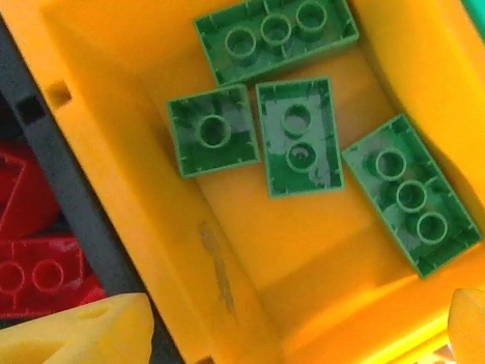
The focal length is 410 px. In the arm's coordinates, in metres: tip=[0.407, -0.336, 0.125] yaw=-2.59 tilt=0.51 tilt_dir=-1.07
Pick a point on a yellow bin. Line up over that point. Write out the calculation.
Yellow bin: pixel (143, 5)
Where the gripper would land: (291, 248)
Offset right in the picture ≈ -0.052 m
Offset up in the picture ≈ 0.092 m
Picture right, in the arm's axes = (cos(yaw), sin(yaw)) = (cos(-2.59), sin(-2.59)) = (-0.852, -0.524)
Picture up, in the arm's axes = (-sin(yaw), cos(yaw)) = (0.524, -0.852)
Move = offset right · picture right + offset up · picture up = -0.052 · (-0.852, -0.524) + 0.092 · (0.524, -0.852) = (0.093, -0.051) m
Goal = tip + move = (0.407, -0.336) + (0.093, -0.051) = (0.500, -0.387) m
Distance to move = √(0.093² + (-0.051)²) = 0.106 m
Already lined up (within 0.02 m)? 0.106 ≥ 0.02, so no
